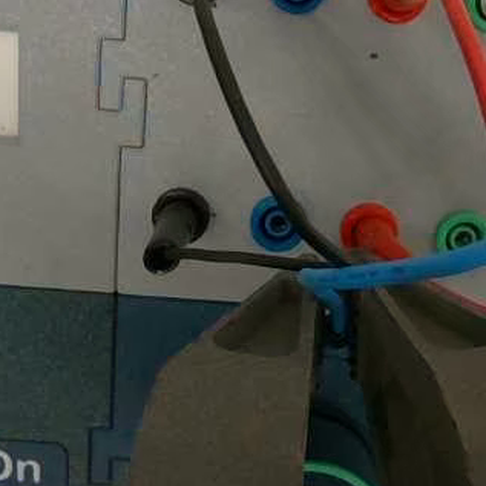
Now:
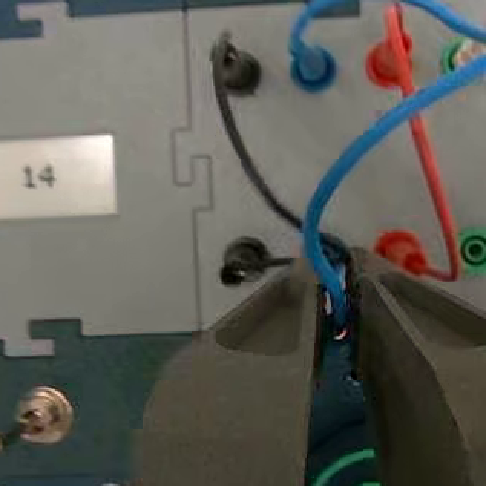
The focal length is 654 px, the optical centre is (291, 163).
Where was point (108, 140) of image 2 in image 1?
[11, 39]
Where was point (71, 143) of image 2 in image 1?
out of view
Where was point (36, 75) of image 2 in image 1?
out of view
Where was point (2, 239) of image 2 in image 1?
out of view
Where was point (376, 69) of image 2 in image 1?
out of view
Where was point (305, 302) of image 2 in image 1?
on the gripper
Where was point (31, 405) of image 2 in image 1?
out of view
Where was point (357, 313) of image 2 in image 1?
on the gripper
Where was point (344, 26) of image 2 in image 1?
out of view
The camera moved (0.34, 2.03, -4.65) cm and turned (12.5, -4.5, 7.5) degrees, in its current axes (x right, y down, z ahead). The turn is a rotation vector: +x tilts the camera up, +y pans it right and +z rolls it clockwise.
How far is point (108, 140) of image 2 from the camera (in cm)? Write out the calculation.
Same point in image 1: (11, 39)
Lens distortion: small
Without the rotation = (11, 39) rotated by (-12.5, 4.5, -7.5) degrees = (69, 217)
Parallax in y = 217 − 140 = 77 px
Pixels from centre = 217 − 163 = 54 px
Depth = (focal length × move down − pixels from centre × move ahead) ÷ parallax = (654 × 2.03 − 54 × (-4.65)) ÷ 77 = (1327.62 − (-251.1)) ÷ 77 = 1578.72 ÷ 77 = 20.5 cm
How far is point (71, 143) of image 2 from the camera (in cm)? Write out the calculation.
Same point in image 1: out of view, so can't triangulate
Estimated depth ≈ 20.5 cm
